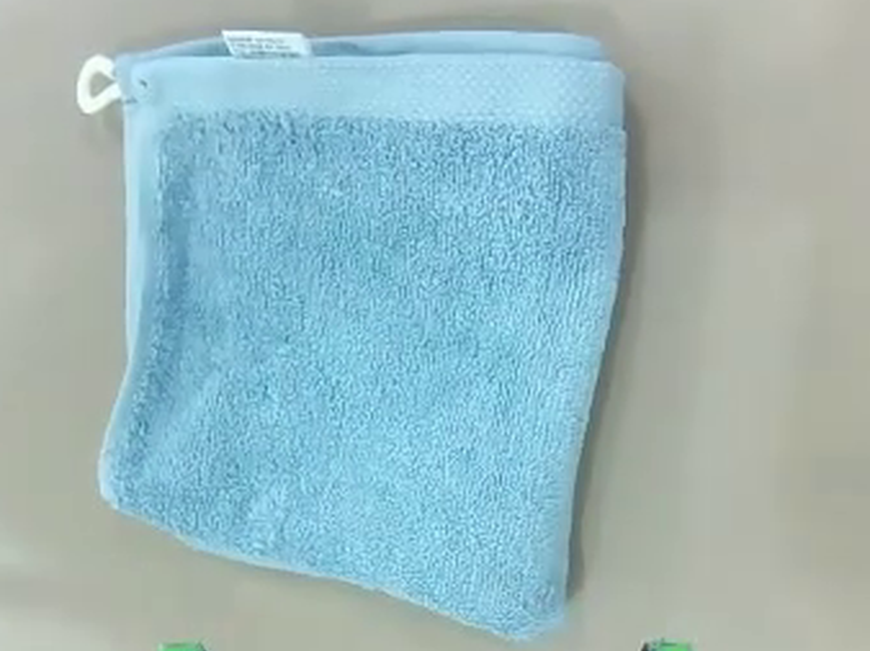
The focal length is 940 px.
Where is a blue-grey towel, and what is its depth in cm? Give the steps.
Position in the image: (377, 387)
Edge pixels: (353, 37), (353, 582)
Apparent span = 582 - 37 = 545 px
Physical span ~ 18.5 cm
Depth = focal length * physical span / apparent span = 940 * 18.5 / 545 = 31.9 cm
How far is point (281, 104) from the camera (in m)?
0.305
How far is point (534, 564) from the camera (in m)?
0.298
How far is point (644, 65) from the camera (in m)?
0.259
